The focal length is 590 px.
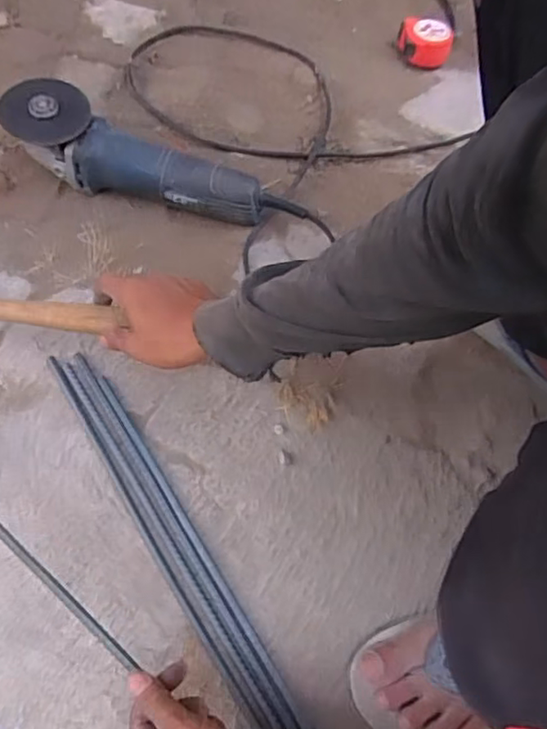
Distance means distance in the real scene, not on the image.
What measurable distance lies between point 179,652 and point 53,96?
58.4 cm

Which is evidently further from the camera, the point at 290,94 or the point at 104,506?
the point at 290,94

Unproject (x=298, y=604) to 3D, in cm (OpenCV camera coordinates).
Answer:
(2.3, 22.4, 54.1)

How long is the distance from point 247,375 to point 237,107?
44.4 cm

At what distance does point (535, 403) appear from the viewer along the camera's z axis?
0.644 m

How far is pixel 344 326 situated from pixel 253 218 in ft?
1.038

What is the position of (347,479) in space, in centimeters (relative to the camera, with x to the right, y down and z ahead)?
(7.5, 11.6, 59.2)

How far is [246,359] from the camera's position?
0.493 metres

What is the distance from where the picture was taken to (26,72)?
2.663 ft

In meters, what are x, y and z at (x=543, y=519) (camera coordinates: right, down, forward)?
(0.076, 0.044, 0.166)

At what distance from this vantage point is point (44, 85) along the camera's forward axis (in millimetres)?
662

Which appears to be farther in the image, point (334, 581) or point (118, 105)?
point (118, 105)

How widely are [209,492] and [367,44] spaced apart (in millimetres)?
689

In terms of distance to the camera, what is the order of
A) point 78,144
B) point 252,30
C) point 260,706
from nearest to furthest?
point 260,706
point 78,144
point 252,30

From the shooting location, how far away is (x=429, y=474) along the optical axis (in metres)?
0.599

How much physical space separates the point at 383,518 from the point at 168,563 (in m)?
0.214

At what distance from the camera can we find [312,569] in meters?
0.557

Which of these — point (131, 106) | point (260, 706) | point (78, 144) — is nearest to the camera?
point (260, 706)

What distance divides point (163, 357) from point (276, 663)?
0.952 feet

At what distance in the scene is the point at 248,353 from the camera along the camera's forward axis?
48.8 cm

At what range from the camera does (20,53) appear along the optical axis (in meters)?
0.822

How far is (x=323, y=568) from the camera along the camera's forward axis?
557 millimetres

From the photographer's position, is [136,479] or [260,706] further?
[136,479]
